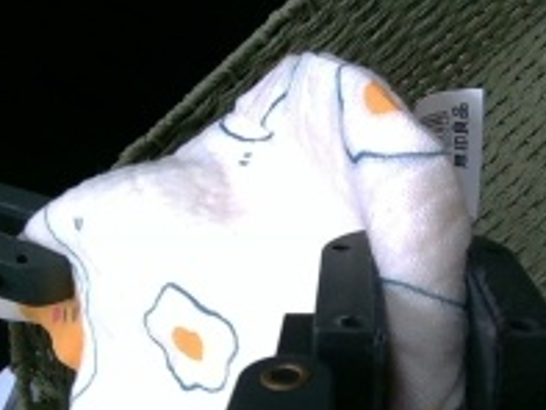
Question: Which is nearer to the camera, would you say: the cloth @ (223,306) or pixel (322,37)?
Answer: The cloth @ (223,306) is nearer the lens.

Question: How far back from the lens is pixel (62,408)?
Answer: Somewhere near 29.6 centimeters.

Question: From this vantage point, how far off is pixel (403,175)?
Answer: That's 9.5 centimeters.

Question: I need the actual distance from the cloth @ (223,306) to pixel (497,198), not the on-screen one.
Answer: Looks like 22.9 centimeters.

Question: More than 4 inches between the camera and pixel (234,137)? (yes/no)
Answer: Yes.

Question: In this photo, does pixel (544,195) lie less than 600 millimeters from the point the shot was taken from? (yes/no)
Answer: Yes.

